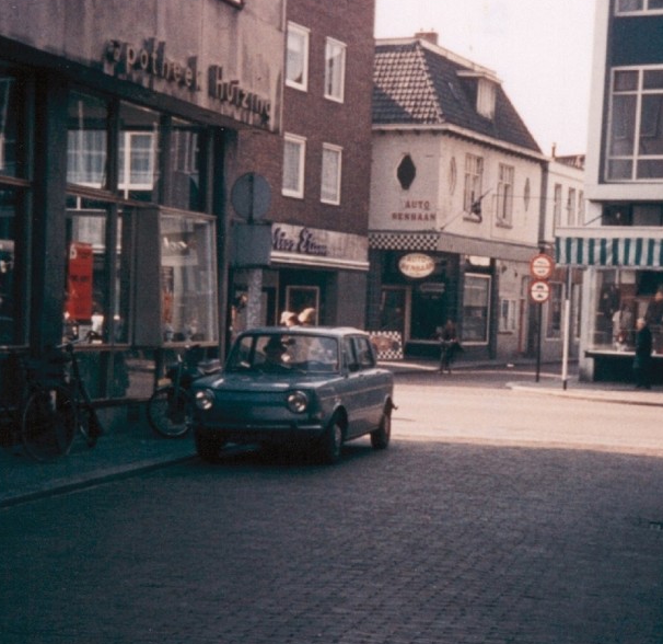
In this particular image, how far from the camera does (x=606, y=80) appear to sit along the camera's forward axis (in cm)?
3355

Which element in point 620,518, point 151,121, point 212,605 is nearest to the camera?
point 212,605

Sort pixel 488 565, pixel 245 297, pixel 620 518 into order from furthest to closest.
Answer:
pixel 245 297, pixel 620 518, pixel 488 565

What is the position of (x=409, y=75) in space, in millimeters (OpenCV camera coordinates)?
(2651, -8361, 45089)

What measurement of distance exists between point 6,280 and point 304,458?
4.01 metres

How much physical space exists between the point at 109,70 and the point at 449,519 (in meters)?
7.30

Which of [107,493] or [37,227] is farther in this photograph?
[37,227]

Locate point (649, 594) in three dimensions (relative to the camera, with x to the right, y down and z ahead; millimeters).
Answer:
(2033, 1739, 8431)

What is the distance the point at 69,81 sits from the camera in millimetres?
15968

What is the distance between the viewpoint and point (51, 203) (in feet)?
51.2

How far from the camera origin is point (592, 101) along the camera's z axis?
33.8m

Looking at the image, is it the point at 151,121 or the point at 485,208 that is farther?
the point at 485,208

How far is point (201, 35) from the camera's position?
17.8 meters

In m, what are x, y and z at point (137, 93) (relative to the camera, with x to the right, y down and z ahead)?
(-2.51, -2.95, 17.19)

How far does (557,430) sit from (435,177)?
24.2 m

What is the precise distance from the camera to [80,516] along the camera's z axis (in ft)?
35.3

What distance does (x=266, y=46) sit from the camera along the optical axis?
1997 centimetres

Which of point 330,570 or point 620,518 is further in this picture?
point 620,518

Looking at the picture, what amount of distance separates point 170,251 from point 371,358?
393 cm

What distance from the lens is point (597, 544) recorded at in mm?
10136

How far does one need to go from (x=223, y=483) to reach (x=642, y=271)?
2215cm

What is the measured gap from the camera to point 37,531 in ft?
32.7

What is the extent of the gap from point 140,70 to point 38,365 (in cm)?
401
